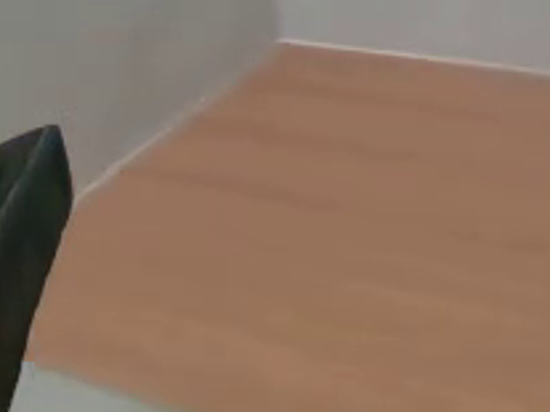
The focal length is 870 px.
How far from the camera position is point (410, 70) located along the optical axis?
99.4cm

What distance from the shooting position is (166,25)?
86.5 cm

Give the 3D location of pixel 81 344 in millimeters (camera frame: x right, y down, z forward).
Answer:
(-138, 99, 632)

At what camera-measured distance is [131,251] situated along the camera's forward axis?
72.8cm

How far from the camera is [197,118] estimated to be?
0.932m

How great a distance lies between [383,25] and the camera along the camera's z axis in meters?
1.033

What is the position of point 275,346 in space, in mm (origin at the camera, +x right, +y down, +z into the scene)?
(0, 98, 609)

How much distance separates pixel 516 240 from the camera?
0.697 meters

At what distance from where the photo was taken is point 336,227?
2.412ft

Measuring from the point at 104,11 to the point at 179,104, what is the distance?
156 millimetres

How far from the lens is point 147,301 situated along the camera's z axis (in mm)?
668

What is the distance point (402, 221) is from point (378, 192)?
52 millimetres

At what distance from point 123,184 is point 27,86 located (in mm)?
142

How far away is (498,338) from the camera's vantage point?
1.955ft

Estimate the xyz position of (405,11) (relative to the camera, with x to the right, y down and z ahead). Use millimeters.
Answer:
(153, -228, 1009)
